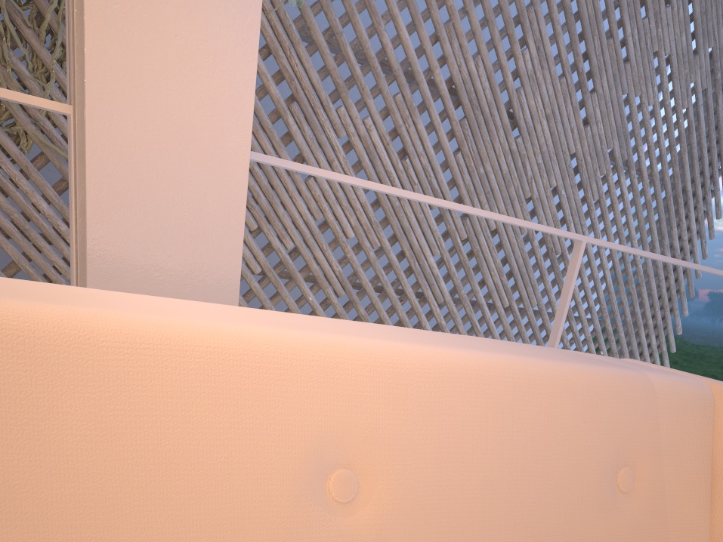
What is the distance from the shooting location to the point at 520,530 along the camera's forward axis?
386 millimetres

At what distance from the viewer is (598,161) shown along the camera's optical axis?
3.41m

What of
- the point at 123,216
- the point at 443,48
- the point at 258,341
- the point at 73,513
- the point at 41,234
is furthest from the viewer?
the point at 443,48

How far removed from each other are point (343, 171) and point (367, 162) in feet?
0.35

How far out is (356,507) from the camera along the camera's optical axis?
1.11 ft

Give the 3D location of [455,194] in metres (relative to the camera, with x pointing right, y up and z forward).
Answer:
(0.60, 0.44, 4.42)

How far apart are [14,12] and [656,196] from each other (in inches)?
119

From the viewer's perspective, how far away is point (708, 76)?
3.76 metres

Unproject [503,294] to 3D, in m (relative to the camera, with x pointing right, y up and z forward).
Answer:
(0.68, -0.11, 3.16)

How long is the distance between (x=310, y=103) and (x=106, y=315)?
2299 mm

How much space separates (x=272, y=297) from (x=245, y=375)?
2260 millimetres

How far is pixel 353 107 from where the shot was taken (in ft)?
8.57

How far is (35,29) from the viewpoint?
2075 mm

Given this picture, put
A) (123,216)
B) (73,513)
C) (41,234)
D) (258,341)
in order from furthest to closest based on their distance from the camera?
(41,234) → (123,216) → (258,341) → (73,513)

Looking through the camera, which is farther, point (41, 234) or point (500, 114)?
point (500, 114)

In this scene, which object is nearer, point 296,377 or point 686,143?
point 296,377

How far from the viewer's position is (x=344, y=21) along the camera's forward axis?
8.66 feet

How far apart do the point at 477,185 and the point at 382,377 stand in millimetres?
2697

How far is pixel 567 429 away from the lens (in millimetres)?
426

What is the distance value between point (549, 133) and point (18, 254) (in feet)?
7.39

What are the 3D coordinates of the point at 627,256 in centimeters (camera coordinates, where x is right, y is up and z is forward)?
(144, 7, 364)

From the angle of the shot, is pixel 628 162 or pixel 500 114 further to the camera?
pixel 628 162

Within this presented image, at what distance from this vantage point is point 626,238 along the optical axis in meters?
3.72
